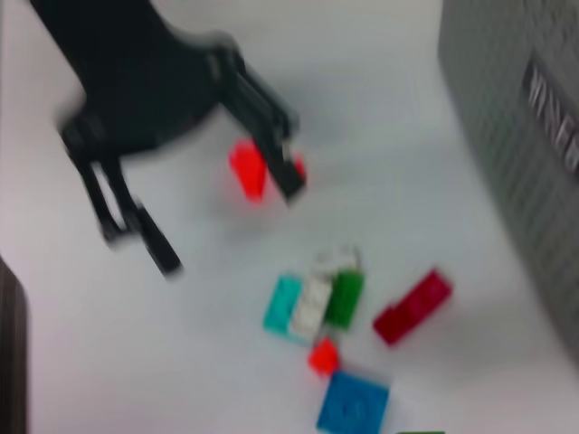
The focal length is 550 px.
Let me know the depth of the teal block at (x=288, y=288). 305 millimetres.
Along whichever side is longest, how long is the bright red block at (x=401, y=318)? 47 millimetres.
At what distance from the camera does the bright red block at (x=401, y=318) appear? 294 millimetres.
